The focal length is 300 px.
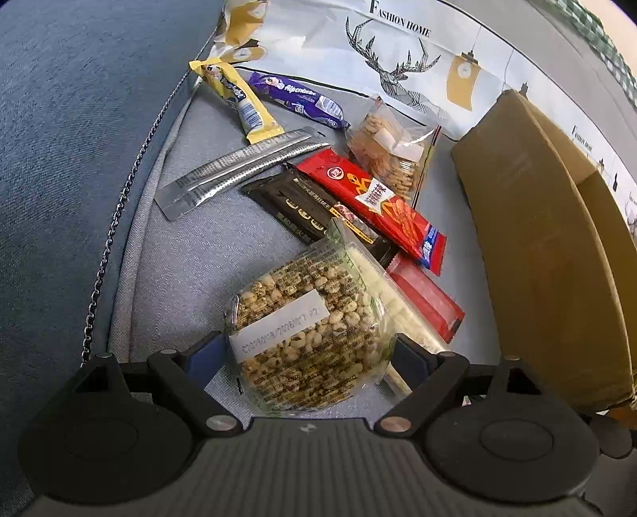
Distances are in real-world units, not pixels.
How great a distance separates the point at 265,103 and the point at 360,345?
0.264 metres

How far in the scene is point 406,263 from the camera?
23.6cm

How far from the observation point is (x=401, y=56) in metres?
0.403

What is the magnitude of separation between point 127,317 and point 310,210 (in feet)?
0.484

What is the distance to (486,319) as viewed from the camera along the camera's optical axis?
0.823 feet

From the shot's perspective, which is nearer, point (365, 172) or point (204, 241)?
point (204, 241)

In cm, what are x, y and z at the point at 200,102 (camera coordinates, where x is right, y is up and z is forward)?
(-11.4, 17.2, 26.0)

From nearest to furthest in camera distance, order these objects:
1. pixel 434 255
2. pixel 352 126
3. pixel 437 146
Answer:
pixel 434 255 → pixel 352 126 → pixel 437 146

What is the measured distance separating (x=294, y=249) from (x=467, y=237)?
0.643 feet

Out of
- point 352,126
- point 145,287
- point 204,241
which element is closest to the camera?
point 145,287

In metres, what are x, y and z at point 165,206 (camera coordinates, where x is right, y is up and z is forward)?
(-0.106, 0.044, 0.197)

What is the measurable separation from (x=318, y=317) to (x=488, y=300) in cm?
22.4

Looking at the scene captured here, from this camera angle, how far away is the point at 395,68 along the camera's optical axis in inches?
16.17

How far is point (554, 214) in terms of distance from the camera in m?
0.196

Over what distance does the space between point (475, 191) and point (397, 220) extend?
147 millimetres

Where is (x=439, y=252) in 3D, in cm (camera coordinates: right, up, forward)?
(11.7, 1.3, 25.1)

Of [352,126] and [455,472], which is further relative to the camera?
[352,126]

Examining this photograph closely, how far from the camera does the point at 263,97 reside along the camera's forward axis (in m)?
0.277

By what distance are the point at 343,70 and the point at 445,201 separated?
9.70 inches

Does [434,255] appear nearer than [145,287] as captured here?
No

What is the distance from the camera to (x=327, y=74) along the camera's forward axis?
0.337 m

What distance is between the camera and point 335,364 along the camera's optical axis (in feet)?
0.410

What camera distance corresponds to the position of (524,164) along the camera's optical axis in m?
0.230
